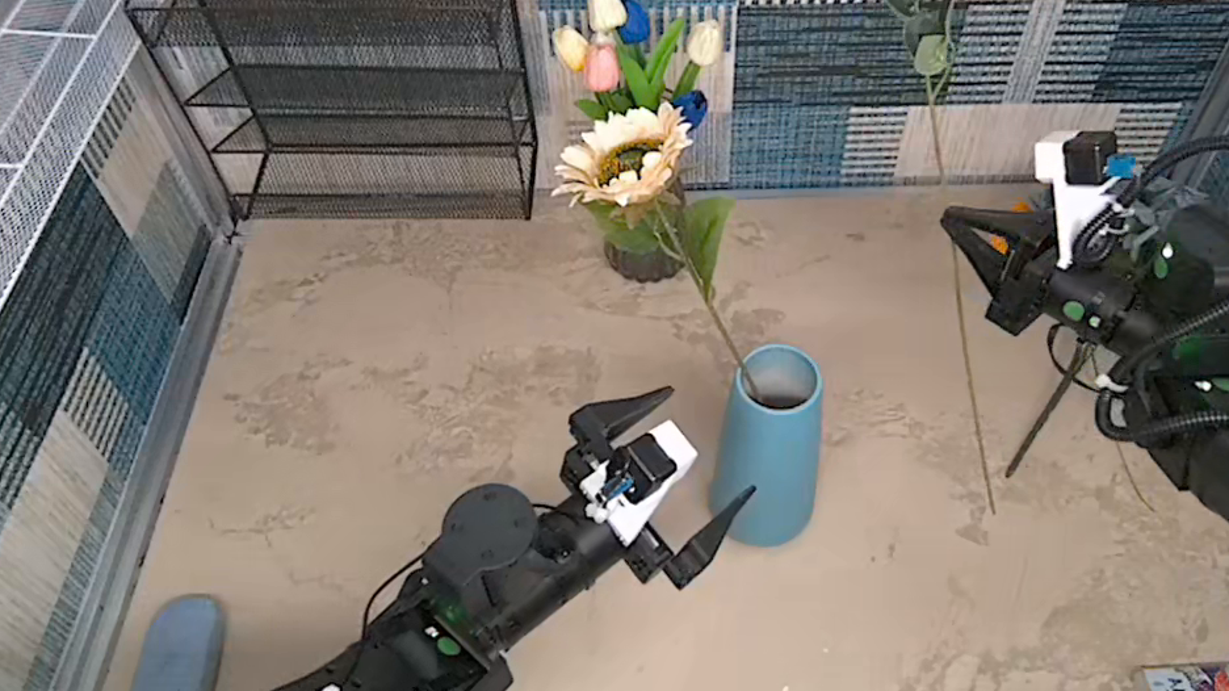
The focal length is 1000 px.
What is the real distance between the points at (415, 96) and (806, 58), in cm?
45.5
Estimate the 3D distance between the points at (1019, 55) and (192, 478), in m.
1.009
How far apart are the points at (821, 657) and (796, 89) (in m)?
0.638
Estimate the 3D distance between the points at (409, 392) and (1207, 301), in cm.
76.1
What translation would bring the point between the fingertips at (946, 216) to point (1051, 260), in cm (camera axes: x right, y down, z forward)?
5.0, 3.8, -8.8
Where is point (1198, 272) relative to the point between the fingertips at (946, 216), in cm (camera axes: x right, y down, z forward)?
11.3, 4.8, -16.5
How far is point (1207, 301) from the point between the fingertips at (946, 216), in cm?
21.9
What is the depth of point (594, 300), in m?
1.137
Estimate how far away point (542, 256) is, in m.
1.182
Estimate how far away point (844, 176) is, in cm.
128.3
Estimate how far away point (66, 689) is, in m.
0.911
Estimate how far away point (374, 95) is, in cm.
115.4
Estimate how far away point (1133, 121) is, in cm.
121.9
